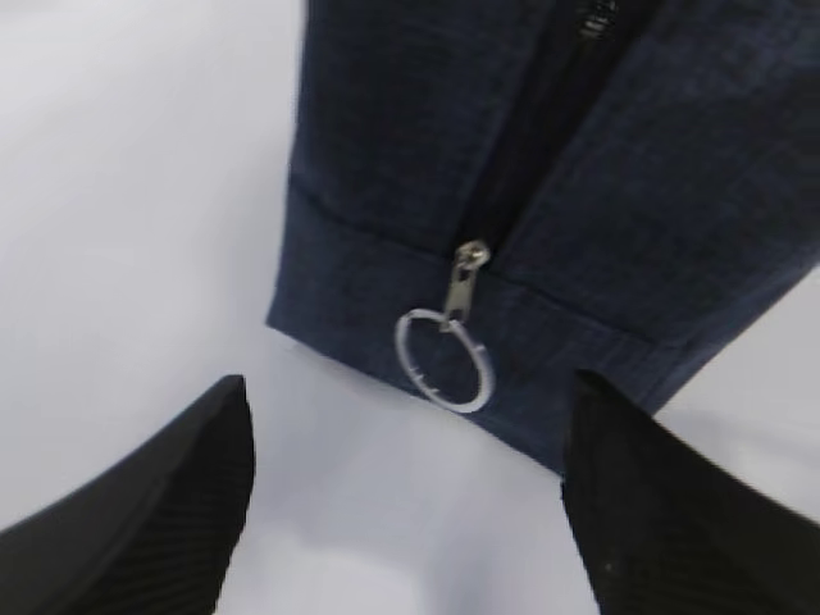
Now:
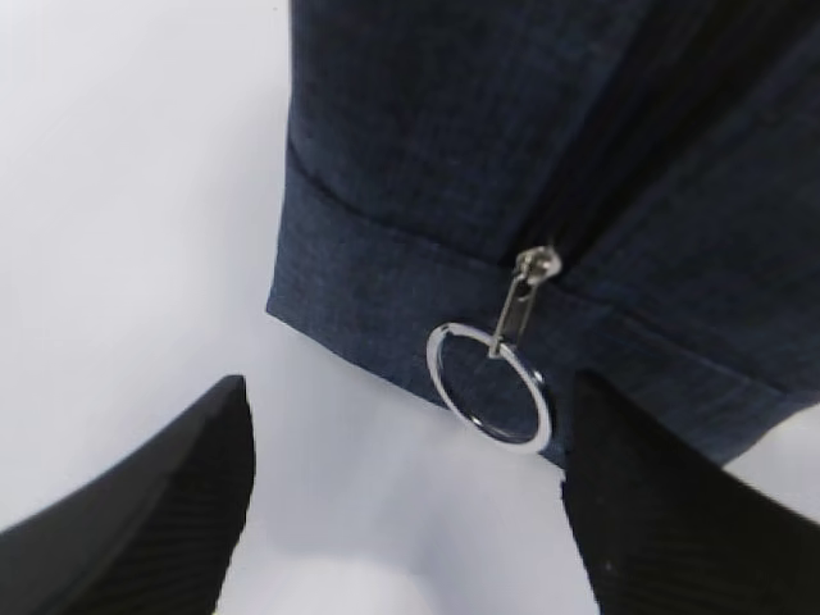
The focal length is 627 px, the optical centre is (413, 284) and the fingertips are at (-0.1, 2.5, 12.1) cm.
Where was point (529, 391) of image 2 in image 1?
[470, 357]
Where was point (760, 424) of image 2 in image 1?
[642, 373]
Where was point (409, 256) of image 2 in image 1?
[380, 255]
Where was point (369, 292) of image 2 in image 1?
[351, 289]
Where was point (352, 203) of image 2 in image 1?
[340, 214]
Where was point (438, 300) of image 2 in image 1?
[402, 290]
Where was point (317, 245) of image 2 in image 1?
[313, 253]
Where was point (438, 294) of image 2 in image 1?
[402, 285]
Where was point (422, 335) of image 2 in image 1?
[392, 323]
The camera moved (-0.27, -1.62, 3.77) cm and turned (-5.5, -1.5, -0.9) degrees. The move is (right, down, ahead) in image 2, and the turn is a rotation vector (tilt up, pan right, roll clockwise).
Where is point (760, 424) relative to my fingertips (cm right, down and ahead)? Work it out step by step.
Same point in image 1: (642, 373)
Lens distortion: small
Without the rotation = (642, 373) rotated by (5.5, 1.5, 0.9) degrees = (658, 317)
Shift in y = 317 − 424 = -107 px
Pixels from centre = 317 − 284 = 33 px
Depth = (focal length × move down − pixels from centre × move ahead) ÷ shift = (627 × (-1.62) − 33 × 3.77) ÷ (-107) = (-1015.74 − 124.41) ÷ (-107) = -1140.15 ÷ (-107) = 10.7 cm
Right of the camera = (x − centre x) × depth ÷ focal length = (760 − 413) × 10.7 ÷ 627 = 5.9 cm
Down from the camera = (y − centre y) × depth ÷ focal length = (424 − 284) × 10.7 ÷ 627 = 2.4 cm
From the fingertips = (right, down, depth) − fingertips = (5.9, 2.4, 10.7) − (-0.1, 2.5, 12.1) = (6.0, -0.1, -1.4) cm
If I closed now, would that point be between the fingertips? no
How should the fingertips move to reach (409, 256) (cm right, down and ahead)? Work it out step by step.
Same point in image 1: (380, 255)
Lens distortion: small
Without the rotation = (380, 255) rotated by (5.5, 1.5, 0.9) degrees = (397, 194)
Shift in y = 194 − 256 = -62 px
Pixels from centre = 194 − 284 = -90 px
Depth = (focal length × move down − pixels from centre × move ahead) ÷ shift = (627 × (-1.62) − (-90) × 3.77) ÷ (-62) = (-1015.74 − (-339.3)) ÷ (-62) = -676.44 ÷ (-62) = 10.9 cm
Right of the camera = (x − centre x) × depth ÷ focal length = (409 − 413) × 10.9 ÷ 627 = -0.1 cm
Down from the camera = (y − centre y) × depth ÷ focal length = (256 − 284) × 10.9 ÷ 627 = -0.5 cm
From the fingertips = (right, down, depth) − fingertips = (-0.1, -0.5, 10.9) − (-0.1, 2.5, 12.1) = (0.0, -3.0, -1.2) cm
If I closed now, would that point be between the fingertips? no
